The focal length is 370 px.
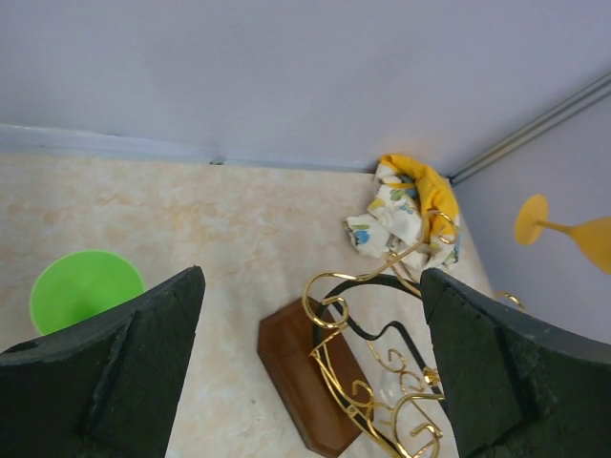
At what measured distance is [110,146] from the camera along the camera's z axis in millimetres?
529

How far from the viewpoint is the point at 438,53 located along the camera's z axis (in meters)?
0.54

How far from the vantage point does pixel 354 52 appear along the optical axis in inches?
19.62

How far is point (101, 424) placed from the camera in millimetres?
79

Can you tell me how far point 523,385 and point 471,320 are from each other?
0.03m

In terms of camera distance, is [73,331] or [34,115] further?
[34,115]

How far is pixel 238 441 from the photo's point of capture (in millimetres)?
466

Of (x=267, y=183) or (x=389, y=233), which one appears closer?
(x=267, y=183)

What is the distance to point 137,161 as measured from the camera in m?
0.54

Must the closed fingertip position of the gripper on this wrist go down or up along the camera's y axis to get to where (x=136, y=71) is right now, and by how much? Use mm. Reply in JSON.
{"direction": "up", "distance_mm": 207}

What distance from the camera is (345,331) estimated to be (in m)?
0.61

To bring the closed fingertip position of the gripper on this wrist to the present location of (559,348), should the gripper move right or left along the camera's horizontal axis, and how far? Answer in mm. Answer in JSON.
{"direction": "right", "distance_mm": 47}

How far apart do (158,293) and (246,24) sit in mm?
393

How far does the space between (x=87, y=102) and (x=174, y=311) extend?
1.502 feet

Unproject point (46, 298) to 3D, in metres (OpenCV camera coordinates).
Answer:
(-0.219, 0.057, 0.306)

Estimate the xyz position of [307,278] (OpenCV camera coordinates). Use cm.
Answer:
(-0.4, 8.0, 61.5)

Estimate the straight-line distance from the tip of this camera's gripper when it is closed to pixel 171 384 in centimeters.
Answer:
6.3

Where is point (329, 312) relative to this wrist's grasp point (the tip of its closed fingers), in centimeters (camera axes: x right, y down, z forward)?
(3.1, 11.6, 45.7)

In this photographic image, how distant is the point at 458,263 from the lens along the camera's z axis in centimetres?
83.6

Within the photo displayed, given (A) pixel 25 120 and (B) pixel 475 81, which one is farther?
(B) pixel 475 81

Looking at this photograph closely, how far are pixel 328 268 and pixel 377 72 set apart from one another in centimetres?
32.1

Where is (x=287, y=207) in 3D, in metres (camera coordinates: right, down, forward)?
(-0.039, -0.038, 0.649)

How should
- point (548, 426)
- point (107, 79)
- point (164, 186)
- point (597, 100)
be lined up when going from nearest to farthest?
point (548, 426) < point (107, 79) < point (164, 186) < point (597, 100)

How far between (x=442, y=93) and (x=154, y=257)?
534mm

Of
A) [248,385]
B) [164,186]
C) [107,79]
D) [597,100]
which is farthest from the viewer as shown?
[597,100]

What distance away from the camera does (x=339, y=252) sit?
670 millimetres

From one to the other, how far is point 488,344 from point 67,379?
92mm
